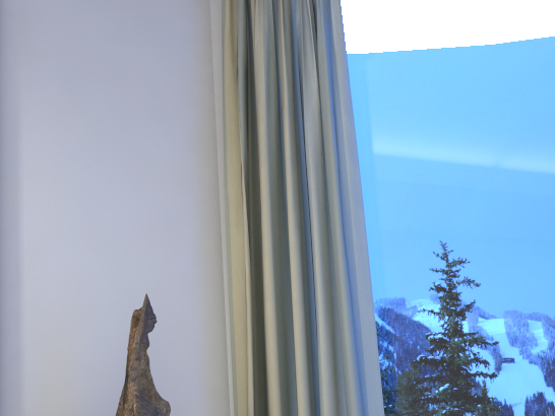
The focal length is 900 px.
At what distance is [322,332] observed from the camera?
7.19ft

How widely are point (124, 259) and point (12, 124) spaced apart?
429 millimetres

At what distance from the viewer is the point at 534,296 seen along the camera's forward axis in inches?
86.4

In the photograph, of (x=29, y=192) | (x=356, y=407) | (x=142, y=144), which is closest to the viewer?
(x=356, y=407)

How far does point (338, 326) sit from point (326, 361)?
9cm

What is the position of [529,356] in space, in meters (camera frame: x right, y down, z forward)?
(0.62, 0.37, 2.17)

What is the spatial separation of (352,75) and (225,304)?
72 centimetres

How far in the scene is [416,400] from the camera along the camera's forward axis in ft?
7.34

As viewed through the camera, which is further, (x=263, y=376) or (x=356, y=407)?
(x=263, y=376)

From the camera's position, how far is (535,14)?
2.35m

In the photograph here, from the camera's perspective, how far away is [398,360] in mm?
2278

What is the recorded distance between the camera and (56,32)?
2399 mm

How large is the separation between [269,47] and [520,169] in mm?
736

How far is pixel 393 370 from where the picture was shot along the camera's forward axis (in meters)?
2.27

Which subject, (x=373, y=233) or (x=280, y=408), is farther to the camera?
(x=373, y=233)

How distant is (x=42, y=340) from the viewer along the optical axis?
7.17ft

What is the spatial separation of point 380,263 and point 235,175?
0.45 meters

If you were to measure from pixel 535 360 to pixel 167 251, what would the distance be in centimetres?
98

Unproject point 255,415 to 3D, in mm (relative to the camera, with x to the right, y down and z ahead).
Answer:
(-57, 533, 2286)

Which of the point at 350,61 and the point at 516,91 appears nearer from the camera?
the point at 516,91

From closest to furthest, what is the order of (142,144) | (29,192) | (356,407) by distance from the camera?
1. (356,407)
2. (29,192)
3. (142,144)

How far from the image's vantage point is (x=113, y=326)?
89.0 inches

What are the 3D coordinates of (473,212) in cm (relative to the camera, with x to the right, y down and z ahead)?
(50, 1, 229)
